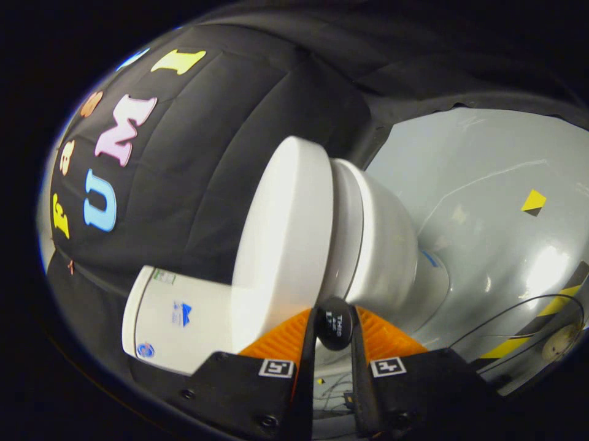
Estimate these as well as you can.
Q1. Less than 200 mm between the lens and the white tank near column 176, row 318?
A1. No

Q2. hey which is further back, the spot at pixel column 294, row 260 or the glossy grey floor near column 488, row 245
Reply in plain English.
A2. It would be the glossy grey floor near column 488, row 245.

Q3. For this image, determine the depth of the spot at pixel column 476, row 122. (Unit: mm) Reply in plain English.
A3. Looks like 306 mm.

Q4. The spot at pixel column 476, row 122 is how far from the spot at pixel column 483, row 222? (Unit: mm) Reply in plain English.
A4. approx 354 mm

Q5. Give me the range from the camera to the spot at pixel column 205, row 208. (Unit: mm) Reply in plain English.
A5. Roughly 752 mm from the viewpoint.

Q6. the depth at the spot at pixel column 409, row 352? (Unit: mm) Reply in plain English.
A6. The camera is 66 mm from the spot at pixel column 409, row 352.

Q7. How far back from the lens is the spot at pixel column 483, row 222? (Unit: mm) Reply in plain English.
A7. The camera is 246 mm from the spot at pixel column 483, row 222.

